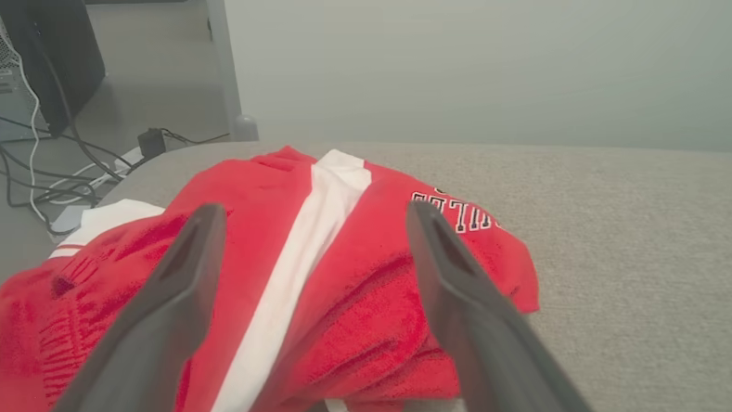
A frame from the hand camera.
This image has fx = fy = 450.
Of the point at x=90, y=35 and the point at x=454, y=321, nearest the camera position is the point at x=454, y=321.
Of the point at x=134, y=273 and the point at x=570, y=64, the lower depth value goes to the point at x=134, y=273.
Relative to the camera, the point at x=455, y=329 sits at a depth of 7.8 centimeters.
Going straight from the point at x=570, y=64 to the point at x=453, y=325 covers 66.5 centimeters.
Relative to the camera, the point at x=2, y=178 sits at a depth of 102.6 centimeters.
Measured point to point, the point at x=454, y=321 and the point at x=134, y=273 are 11.5 centimeters apart.
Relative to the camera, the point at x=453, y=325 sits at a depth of 7.9 centimeters.
